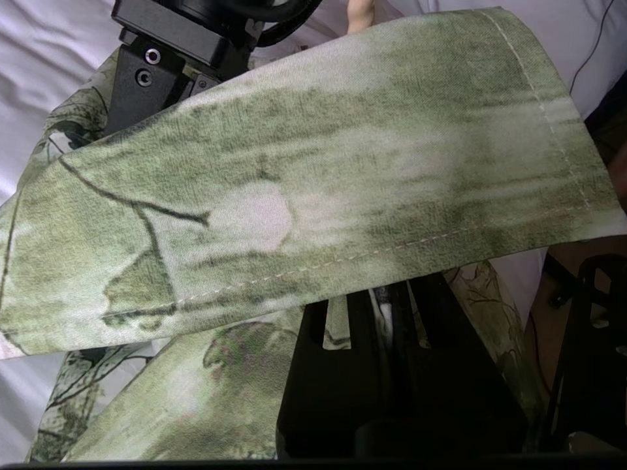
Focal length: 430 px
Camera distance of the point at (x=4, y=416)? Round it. 0.20 metres
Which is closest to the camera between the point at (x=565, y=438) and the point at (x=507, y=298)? The point at (x=565, y=438)
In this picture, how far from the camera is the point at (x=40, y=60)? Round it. 0.33 metres
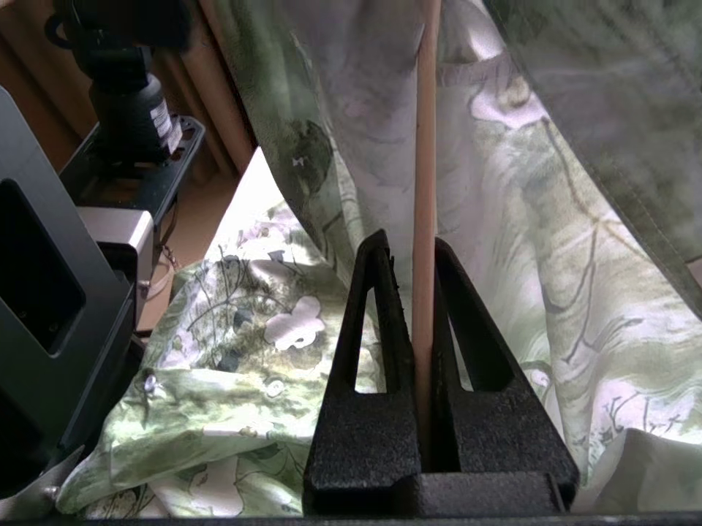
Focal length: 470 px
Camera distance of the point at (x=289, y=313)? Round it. 0.39 metres
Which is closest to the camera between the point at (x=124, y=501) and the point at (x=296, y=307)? The point at (x=124, y=501)
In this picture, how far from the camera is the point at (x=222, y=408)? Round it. 0.35 metres
